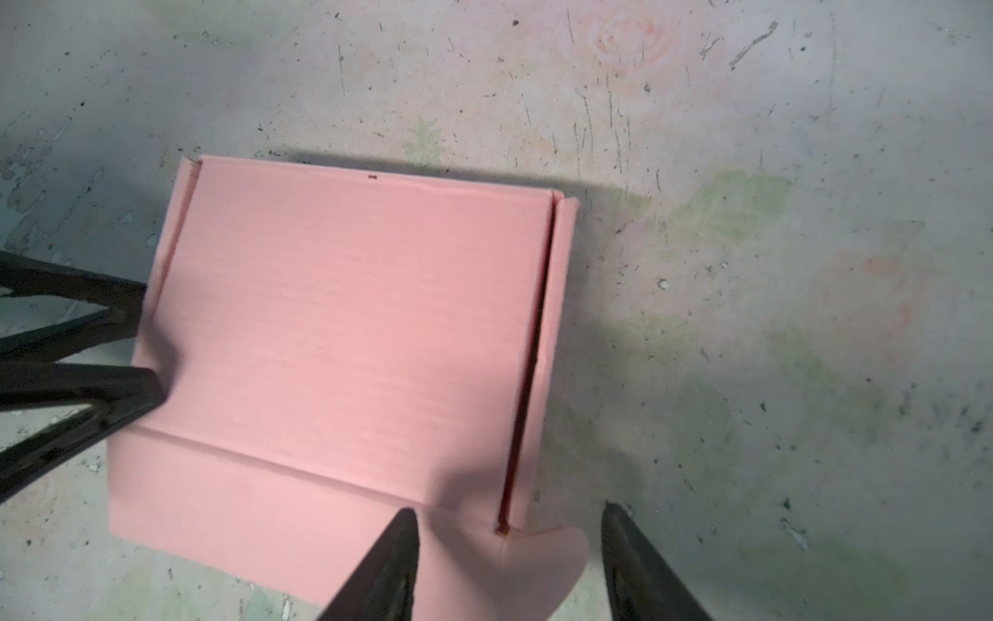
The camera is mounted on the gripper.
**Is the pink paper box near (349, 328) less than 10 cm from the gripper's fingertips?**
yes

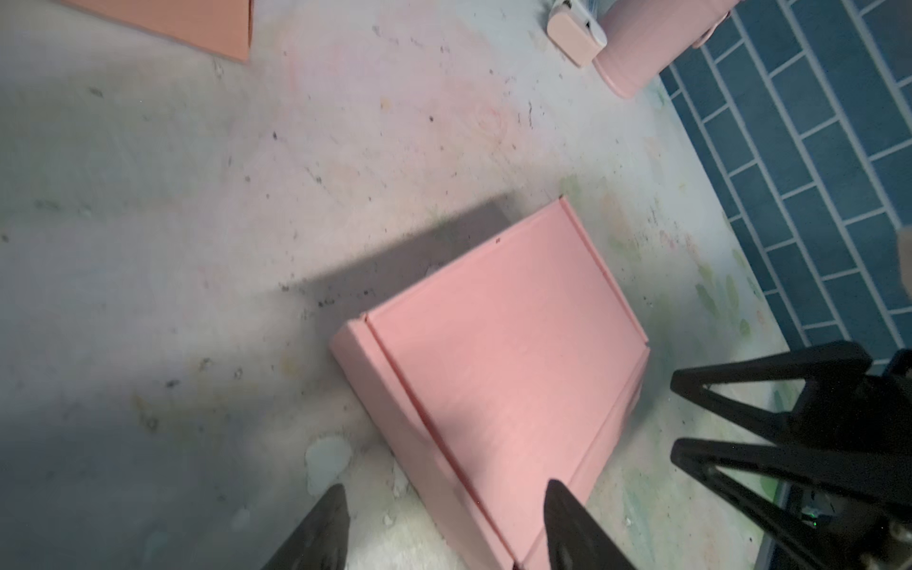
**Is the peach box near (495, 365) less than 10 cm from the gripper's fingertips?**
yes

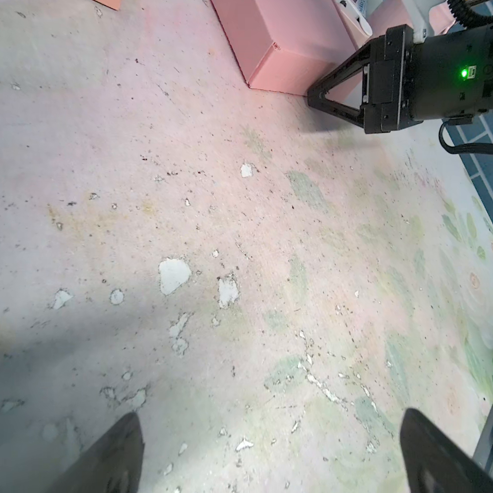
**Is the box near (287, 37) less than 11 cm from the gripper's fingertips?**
no

